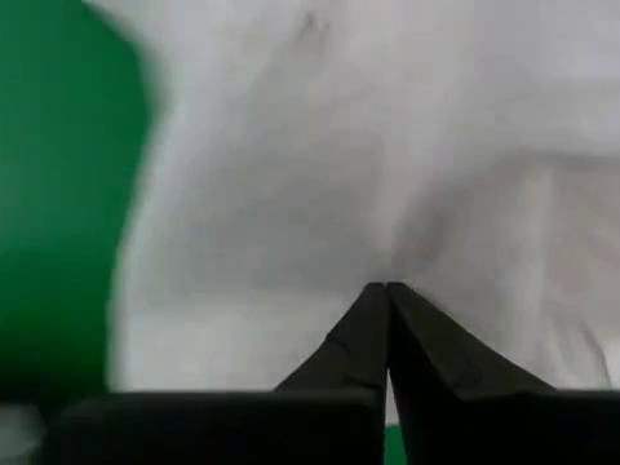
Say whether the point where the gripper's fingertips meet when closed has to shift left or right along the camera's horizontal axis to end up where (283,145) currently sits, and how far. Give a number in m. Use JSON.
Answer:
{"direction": "left", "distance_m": 0.029}

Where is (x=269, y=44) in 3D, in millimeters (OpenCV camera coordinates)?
(-11, -53, 120)

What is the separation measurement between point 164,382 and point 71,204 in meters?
0.070

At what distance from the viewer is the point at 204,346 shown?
6.05 inches

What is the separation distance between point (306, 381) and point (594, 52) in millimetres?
129

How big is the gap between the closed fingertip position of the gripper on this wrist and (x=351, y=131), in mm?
53

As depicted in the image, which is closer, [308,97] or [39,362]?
[308,97]

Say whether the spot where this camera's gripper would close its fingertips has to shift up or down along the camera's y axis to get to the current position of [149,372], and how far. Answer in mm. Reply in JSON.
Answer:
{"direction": "down", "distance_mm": 32}

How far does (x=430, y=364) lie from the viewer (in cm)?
6.8

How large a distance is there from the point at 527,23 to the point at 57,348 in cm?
19.0

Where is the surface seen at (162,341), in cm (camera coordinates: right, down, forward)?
(-5.2, 3.9, 15.4)

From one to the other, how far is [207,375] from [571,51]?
0.162 metres

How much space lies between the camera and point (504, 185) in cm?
12.9

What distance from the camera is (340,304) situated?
0.146 metres

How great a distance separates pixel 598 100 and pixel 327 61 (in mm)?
85

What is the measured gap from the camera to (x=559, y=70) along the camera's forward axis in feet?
0.390

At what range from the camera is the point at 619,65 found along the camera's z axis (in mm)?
118

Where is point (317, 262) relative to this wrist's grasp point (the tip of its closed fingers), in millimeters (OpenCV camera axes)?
(-18, -9, 34)

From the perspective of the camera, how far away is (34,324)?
154mm

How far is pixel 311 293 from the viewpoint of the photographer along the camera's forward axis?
0.479 feet

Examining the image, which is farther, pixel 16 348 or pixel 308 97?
pixel 16 348

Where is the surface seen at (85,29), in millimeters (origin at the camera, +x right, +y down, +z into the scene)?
(-64, -59, 126)

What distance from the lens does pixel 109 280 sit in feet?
0.489

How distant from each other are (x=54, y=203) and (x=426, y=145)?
12.0 cm
